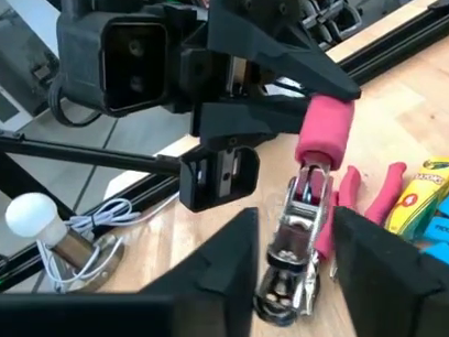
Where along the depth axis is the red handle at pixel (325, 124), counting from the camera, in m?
Its depth is about 0.143 meters.

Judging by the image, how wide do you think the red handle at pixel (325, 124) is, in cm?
roughly 1.9 centimeters

